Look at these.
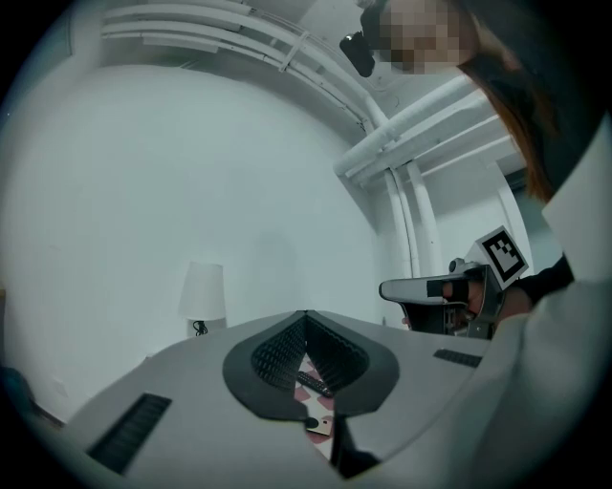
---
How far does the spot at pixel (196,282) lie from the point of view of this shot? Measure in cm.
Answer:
36.7cm
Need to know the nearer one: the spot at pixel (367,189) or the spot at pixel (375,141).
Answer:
The spot at pixel (375,141)
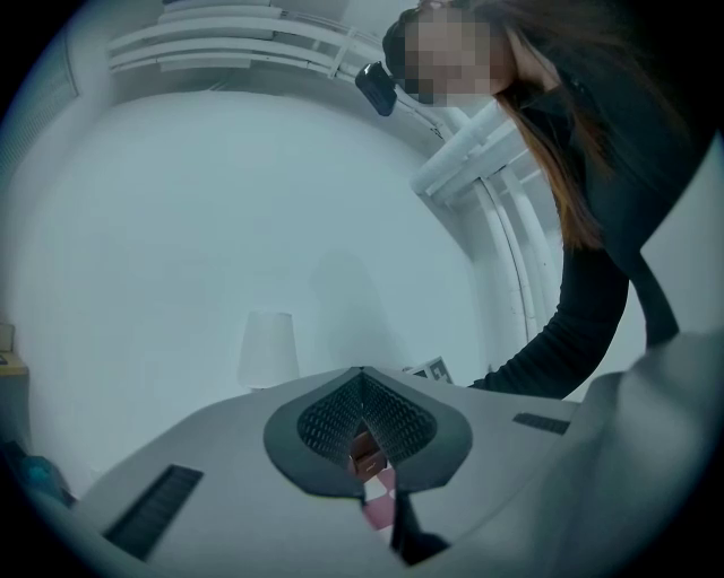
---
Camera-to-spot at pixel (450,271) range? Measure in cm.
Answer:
98.9cm
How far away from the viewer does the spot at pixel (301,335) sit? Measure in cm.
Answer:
54.3cm
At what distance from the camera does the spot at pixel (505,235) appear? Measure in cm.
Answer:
75.5cm
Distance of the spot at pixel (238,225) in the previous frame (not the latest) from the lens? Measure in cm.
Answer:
62.5cm
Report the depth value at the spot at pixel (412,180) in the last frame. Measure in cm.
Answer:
103.0cm
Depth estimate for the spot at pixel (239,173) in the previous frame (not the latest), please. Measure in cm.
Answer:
67.2cm
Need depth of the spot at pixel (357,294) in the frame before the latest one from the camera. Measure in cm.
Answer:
95.8cm
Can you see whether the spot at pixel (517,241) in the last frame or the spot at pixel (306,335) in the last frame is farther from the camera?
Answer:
The spot at pixel (517,241) in the last frame
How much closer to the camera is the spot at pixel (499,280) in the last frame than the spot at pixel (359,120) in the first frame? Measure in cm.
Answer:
25.9cm
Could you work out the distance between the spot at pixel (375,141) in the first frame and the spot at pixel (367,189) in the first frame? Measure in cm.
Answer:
58.6cm
